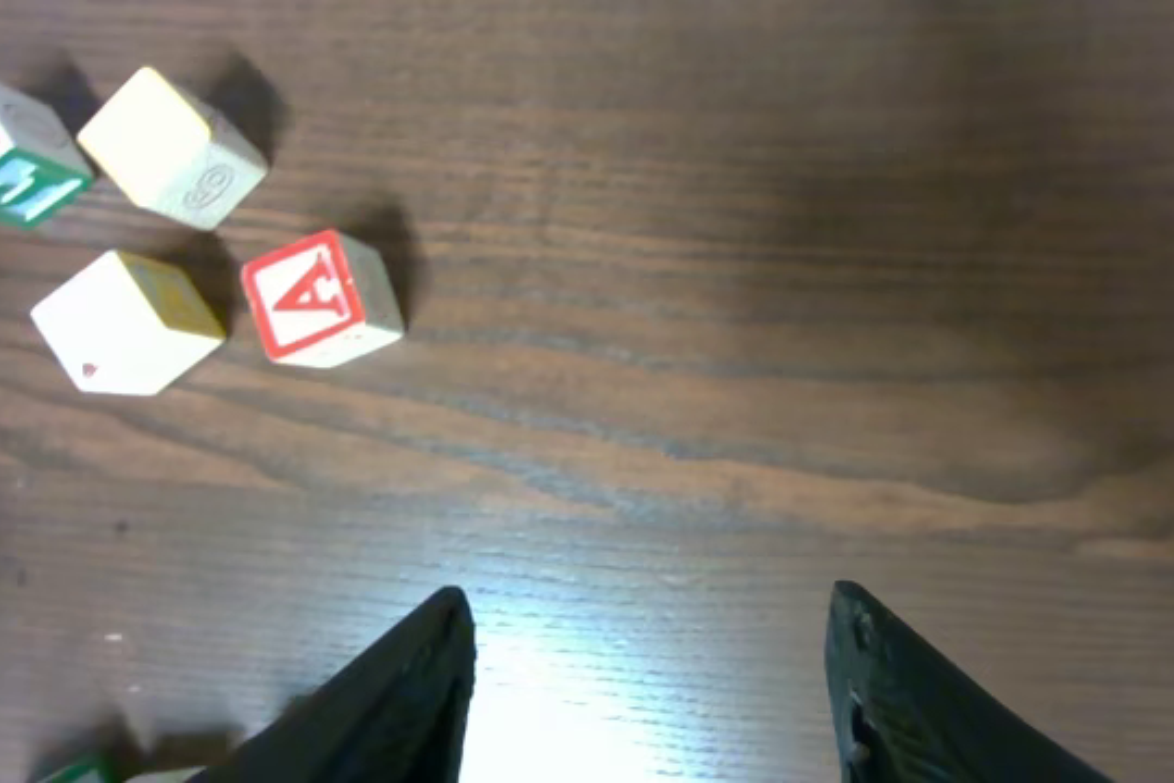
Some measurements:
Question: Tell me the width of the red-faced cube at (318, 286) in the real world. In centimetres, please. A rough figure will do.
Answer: Approximately 4 cm.

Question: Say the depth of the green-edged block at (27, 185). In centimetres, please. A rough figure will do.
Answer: That's 22 cm.

